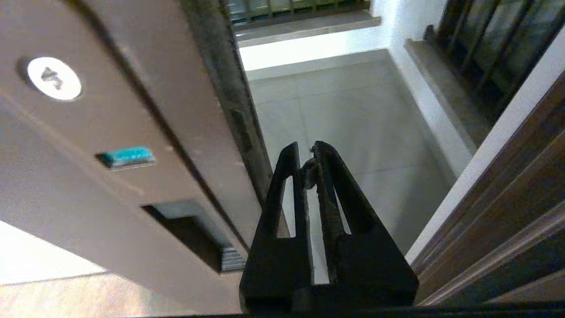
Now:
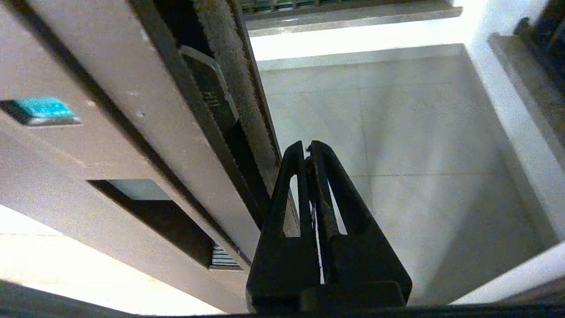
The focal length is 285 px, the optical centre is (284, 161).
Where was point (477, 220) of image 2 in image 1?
[412, 207]
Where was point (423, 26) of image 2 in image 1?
[349, 36]
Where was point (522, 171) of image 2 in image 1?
[445, 158]
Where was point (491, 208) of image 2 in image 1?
[422, 194]
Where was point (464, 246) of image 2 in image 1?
[403, 232]
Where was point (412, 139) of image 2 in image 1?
[350, 140]
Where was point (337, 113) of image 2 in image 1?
[279, 124]
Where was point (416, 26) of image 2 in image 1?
[343, 37]
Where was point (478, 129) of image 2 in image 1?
[406, 125]
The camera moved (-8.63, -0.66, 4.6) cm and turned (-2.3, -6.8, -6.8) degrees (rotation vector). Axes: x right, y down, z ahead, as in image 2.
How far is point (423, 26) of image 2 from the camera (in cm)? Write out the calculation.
Match in image 1: (349, 36)
Lens distortion: small
Without the rotation = (349, 36) rotated by (2.3, 6.8, 6.8) degrees = (403, 28)
Shift in x = 403 - 423 = -20 px
Pixels from centre = 403 - 284 = 119 px
Depth = (focal length × move right - pixels from centre × move ahead) / shift = (285 × (-8.63) - 119 × 4.6) / (-20) = (-2459.55 - 547.4) / (-20) = -3006.95 / (-20) = 150.3 cm
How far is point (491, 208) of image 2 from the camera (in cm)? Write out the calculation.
Match in image 1: (422, 194)
Lens distortion: small
Without the rotation = (422, 194) rotated by (2.3, 6.8, 6.8) degrees = (461, 203)
Shift in x = 461 - 491 = -30 px
Pixels from centre = 461 - 284 = 177 px
Depth = (focal length × move right - pixels from centre × move ahead) / shift = (285 × (-8.63) - 177 × 4.6) / (-30) = (-2459.55 - 814.2) / (-30) = -3273.75 / (-30) = 109.1 cm
